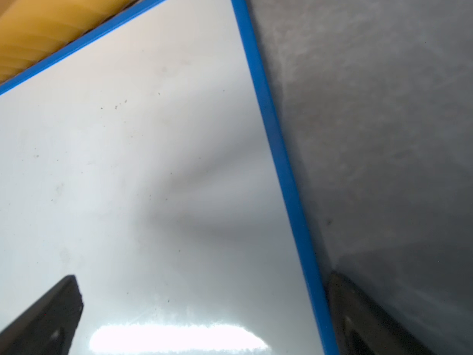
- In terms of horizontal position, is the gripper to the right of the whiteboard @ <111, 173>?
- yes
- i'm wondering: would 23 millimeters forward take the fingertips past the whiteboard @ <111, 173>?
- no
